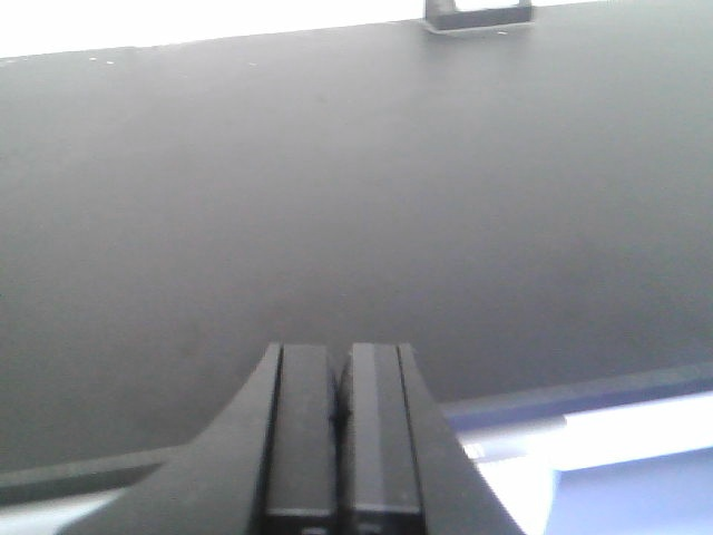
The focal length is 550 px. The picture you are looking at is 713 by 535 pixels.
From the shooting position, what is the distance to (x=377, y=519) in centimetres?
7.2

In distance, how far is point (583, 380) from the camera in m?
0.287

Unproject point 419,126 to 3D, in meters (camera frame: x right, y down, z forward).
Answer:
(0.076, -0.116, 0.549)

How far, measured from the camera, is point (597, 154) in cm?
46.6

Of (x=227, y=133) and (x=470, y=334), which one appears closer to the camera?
(x=470, y=334)

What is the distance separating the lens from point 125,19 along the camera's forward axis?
88.8 cm

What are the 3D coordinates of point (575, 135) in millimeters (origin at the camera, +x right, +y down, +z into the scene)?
(209, -97, 499)

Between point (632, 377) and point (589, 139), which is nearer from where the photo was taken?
point (632, 377)

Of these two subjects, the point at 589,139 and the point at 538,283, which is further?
the point at 589,139

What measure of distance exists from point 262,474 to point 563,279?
0.960ft

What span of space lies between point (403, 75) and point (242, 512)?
666 millimetres

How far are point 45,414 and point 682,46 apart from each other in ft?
2.615

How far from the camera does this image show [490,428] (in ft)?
0.945

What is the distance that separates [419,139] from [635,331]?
0.277 meters

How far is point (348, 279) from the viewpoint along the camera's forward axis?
35.4 cm

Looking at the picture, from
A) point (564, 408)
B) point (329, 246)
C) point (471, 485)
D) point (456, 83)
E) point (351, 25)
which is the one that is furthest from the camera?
point (351, 25)

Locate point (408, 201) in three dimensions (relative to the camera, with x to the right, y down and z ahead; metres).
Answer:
(0.051, -0.033, 0.431)

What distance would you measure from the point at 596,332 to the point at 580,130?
271mm

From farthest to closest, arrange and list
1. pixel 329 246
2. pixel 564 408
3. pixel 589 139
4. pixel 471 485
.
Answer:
pixel 589 139, pixel 329 246, pixel 564 408, pixel 471 485

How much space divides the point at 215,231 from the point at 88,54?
63.0cm

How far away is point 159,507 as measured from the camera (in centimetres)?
6.7

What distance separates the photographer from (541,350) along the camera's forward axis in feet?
0.933

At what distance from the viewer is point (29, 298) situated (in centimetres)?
35.5
